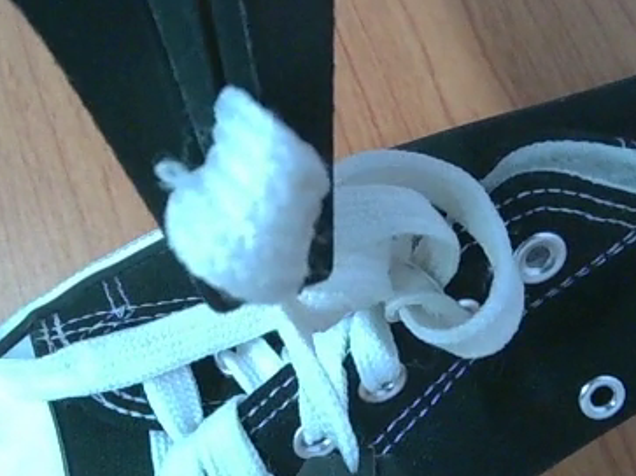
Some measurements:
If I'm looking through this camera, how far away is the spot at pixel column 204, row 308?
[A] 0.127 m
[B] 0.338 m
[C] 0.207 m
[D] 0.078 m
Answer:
[A]
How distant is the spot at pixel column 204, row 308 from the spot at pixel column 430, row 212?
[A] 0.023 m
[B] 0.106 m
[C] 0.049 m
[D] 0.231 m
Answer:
[C]
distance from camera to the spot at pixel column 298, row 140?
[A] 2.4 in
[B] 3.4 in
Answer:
[A]
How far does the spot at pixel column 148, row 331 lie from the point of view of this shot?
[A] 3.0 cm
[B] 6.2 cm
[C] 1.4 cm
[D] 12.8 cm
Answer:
[D]
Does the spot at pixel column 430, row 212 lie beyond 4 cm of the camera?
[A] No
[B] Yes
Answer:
[B]
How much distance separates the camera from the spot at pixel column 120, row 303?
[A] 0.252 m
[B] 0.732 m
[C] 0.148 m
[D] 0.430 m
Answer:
[C]
